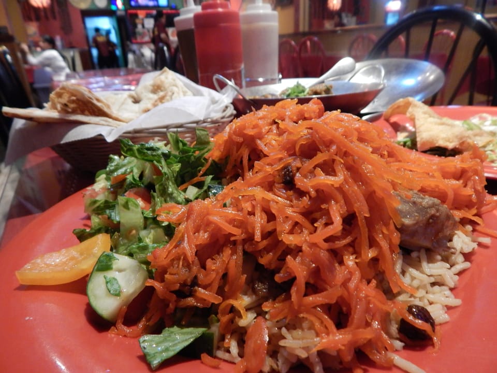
The segment joining the flatbread near (105, 103) and the piece of lamb meat near (424, 222) has a length of 344 millimeters.
The piece of lamb meat near (424, 222) measures 48 millimeters across.
For the flatbread near (105, 103) versus the cucumber slice near (114, 284), closer to the camera is the cucumber slice.
The cucumber slice near (114, 284) is roughly 40 millimeters across.
